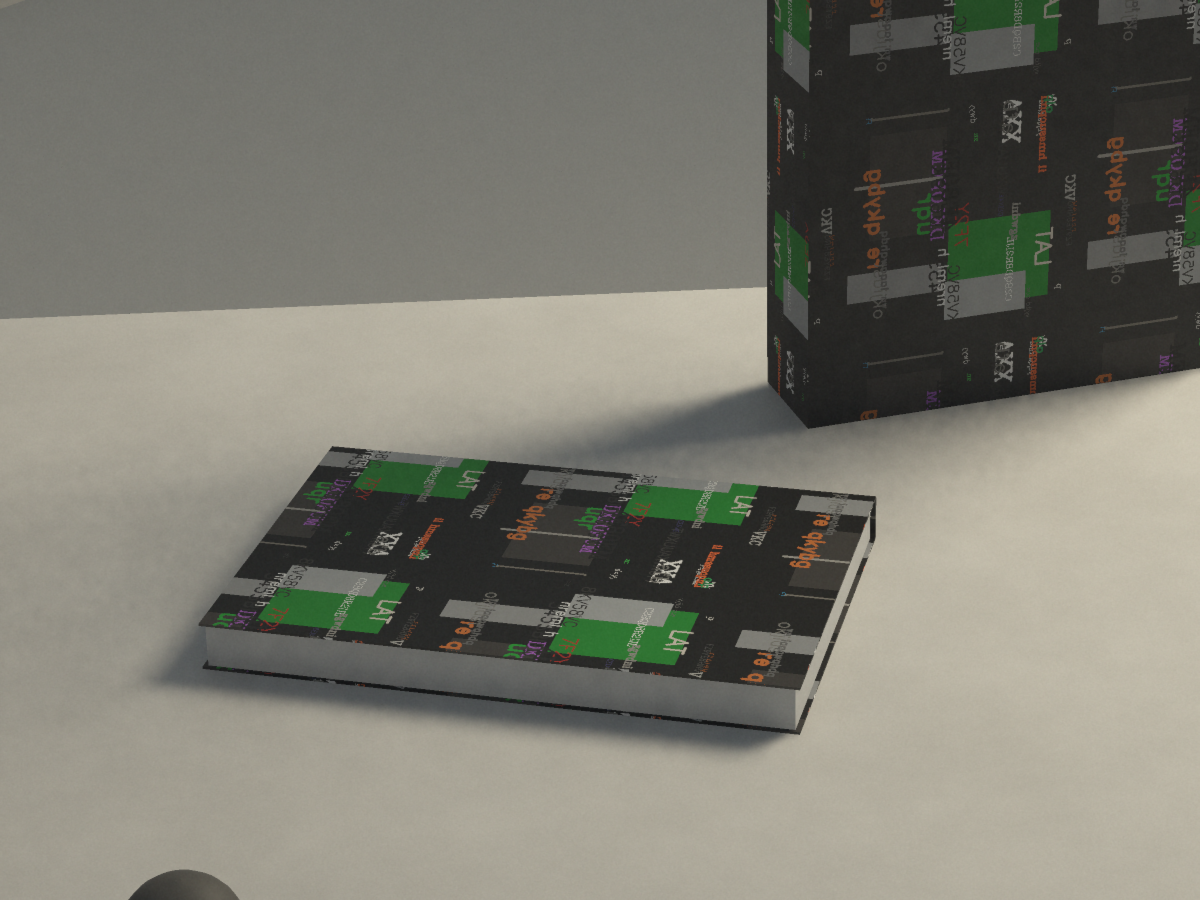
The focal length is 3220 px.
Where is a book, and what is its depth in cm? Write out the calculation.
Pixel: (550, 588)
Edge pixels: (253, 551), (845, 616)
Size in the image = √((845 - 253)² + (616 - 551)²) = 596 px
Actual size ≈ 23.8 cm
Distance = focal length × actual size / size in the image = 3220 × 23.8 / 596 = 128.6 cm
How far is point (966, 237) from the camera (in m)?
1.410
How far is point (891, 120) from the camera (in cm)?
137.5
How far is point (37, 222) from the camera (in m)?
4.207
